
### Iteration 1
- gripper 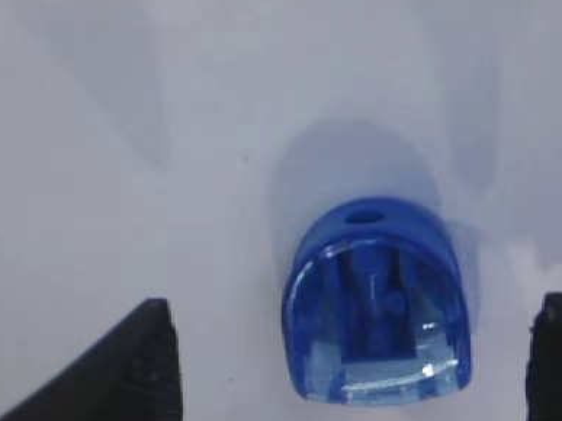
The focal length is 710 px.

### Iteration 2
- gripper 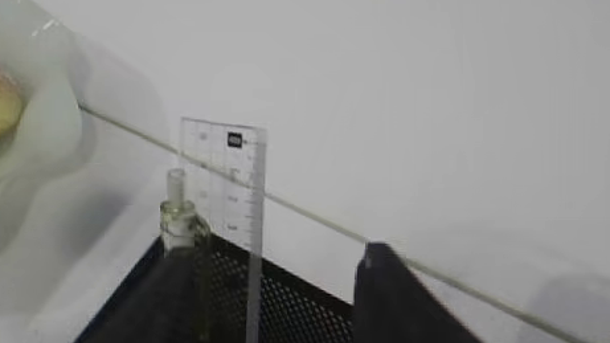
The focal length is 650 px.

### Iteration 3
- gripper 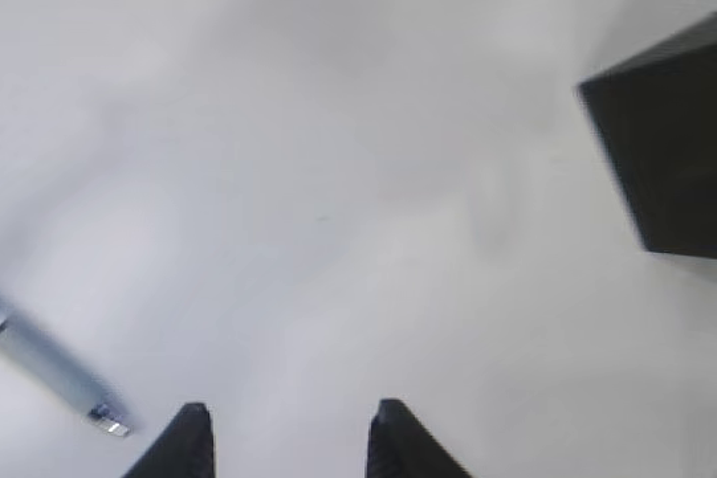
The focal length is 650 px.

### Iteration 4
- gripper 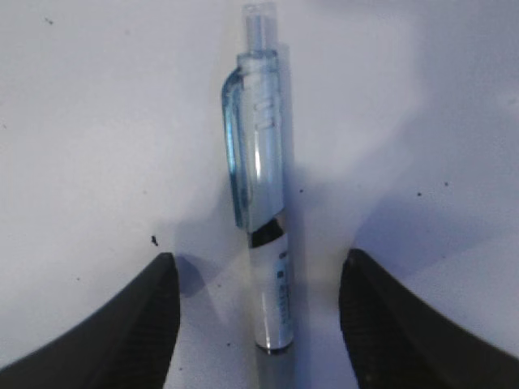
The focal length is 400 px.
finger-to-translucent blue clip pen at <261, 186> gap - 2.5cm.
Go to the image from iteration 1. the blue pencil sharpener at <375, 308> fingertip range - 1.6cm.
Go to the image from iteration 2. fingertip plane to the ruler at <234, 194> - 7.6cm.
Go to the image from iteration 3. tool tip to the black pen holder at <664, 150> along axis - 11.3cm.
